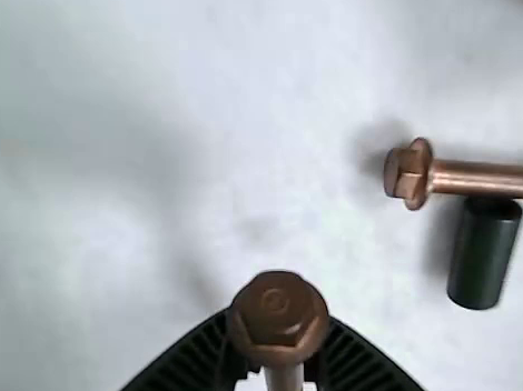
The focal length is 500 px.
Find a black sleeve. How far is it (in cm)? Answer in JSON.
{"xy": [484, 251], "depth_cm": 15.4}
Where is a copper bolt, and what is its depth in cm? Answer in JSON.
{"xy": [278, 308], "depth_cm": 10.4}
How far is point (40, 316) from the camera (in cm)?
18.3
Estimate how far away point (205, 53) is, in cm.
13.4
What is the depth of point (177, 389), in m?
0.098
